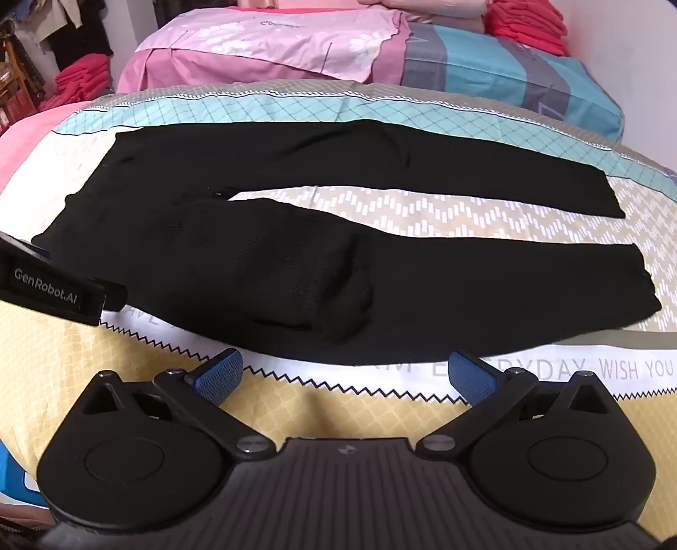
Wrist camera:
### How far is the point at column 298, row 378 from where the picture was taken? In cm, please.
Approximately 22.6 centimetres.

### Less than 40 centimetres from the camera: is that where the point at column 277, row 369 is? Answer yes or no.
Yes.

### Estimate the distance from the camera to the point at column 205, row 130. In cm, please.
Depth: 38.0 centimetres.

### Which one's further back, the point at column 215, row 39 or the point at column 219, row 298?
The farther one is the point at column 215, row 39.

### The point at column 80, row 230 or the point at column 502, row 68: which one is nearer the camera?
The point at column 80, row 230, it seems.

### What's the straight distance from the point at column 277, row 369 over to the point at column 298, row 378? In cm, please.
Just about 1.8 centimetres.

